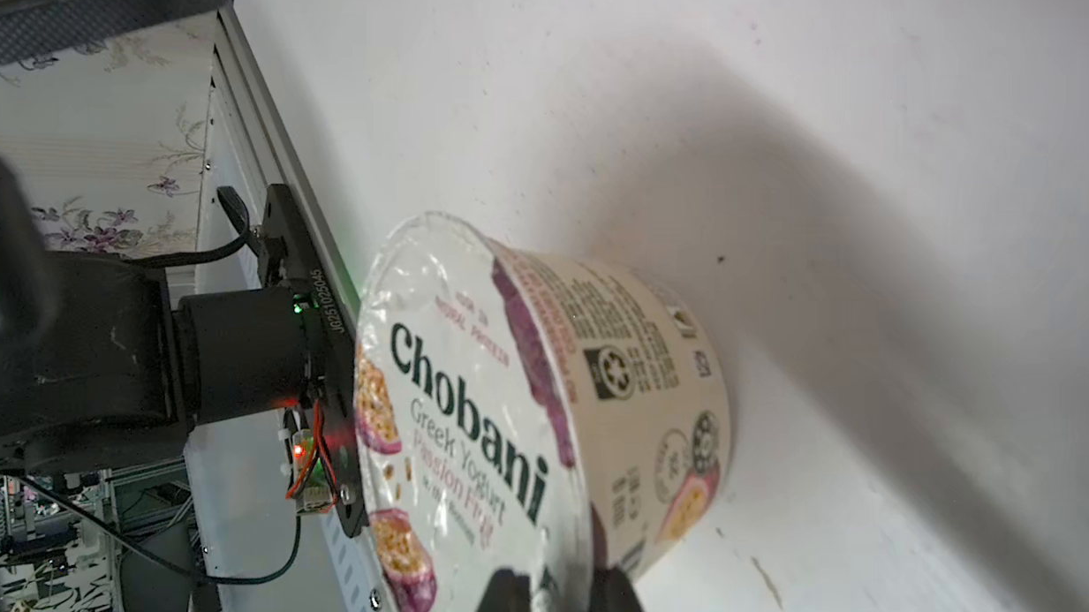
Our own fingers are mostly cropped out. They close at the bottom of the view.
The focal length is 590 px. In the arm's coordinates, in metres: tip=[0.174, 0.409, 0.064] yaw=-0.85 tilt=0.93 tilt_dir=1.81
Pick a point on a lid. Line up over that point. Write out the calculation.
Lid: at (472, 470)
Spot straight below the gripper: (541, 601)
Offset right in the image ~ -0.021 m
Offset up in the image ~ 0.013 m
Image right, in the arm's axes = (cos(yaw), sin(yaw)) = (cos(-0.85), sin(-0.85)) = (0.660, -0.751)
Image up, in the arm's axes = (-sin(yaw), cos(yaw)) = (0.751, 0.660)
Move = offset right * image right + offset up * image up = -0.021 * (0.660, -0.751) + 0.013 * (0.751, 0.660) = (-0.004, 0.024) m
Goal = tip + move = (0.174, 0.409) + (-0.004, 0.024) = (0.170, 0.433) m
Length of the move = sqrt((-0.004)**2 + 0.024**2) = 0.024 m
Lined up already (within 0.02 m)? 0.024 >= 0.02, so no
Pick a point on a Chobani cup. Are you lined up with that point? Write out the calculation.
Chobani cup: at (542, 396)
Spot straight below the gripper: (541, 601)
Offset right in the image ~ 0.001 m
Offset up in the image ~ 0.031 m
Image right, in the arm's axes = (cos(yaw), sin(yaw)) = (cos(-0.85), sin(-0.85)) = (0.660, -0.751)
Image up, in the arm's axes = (-sin(yaw), cos(yaw)) = (0.751, 0.660)
Move = offset right * image right + offset up * image up = 0.001 * (0.660, -0.751) + 0.031 * (0.751, 0.660) = (0.024, 0.020) m
Goal = tip + move = (0.174, 0.409) + (0.024, 0.020) = (0.198, 0.429) m
Length of the move = sqrt(0.024**2 + 0.020**2) = 0.031 m
Lined up (within 0.02 m)? 0.031 >= 0.02, so no
